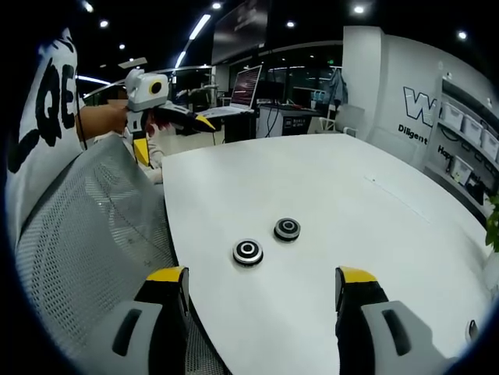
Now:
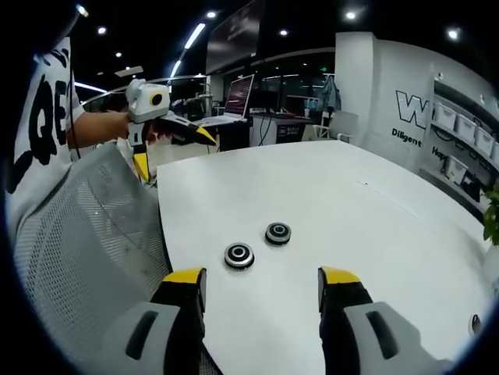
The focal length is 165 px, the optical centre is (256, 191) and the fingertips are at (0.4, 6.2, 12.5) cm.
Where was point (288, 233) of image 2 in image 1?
[297, 229]
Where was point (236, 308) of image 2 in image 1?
[245, 306]
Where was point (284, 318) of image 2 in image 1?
[294, 316]
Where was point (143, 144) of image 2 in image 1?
[142, 131]
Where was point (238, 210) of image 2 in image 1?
[245, 204]
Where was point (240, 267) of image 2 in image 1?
[248, 264]
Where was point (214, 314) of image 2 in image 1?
[221, 311]
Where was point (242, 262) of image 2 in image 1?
[251, 258]
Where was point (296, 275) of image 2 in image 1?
[306, 272]
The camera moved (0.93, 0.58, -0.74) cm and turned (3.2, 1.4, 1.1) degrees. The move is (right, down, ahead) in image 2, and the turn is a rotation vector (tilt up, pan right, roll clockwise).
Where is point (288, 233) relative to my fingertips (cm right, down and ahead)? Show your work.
Same point in image 1: (297, 229)
Lens distortion: small
Without the rotation = (297, 229) rotated by (-3.2, -1.4, -1.1) degrees = (294, 238)
Parallax in x = 294 - 288 = 6 px, too small to triangulate
Depth by eye ~ 26.2 cm
Right of the camera = (x - centre x) * depth / focal length = (288 - 256) * 26.2 / 165 = 5.1 cm
Down from the camera = (y - centre y) * depth / focal length = (233 - 191) * 26.2 / 165 = 6.7 cm
From the fingertips = (right, down, depth) - fingertips = (5.1, 6.7, 26.2) - (0.4, 6.2, 12.5) = (4.7, 0.5, 13.7) cm
Between the fingers? no
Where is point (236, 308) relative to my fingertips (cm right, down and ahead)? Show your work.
Same point in image 1: (245, 306)
Lens distortion: too large to triangulate
Depth by eye ~ 16.5 cm
Right of the camera ~ -2.5 cm
Down from the camera ~ 14.5 cm
From the fingertips = (right, down, depth) - fingertips = (-2.5, 14.5, 16.5) - (0.4, 6.2, 12.5) = (-2.9, 8.3, 4.0) cm
Between the fingers? no
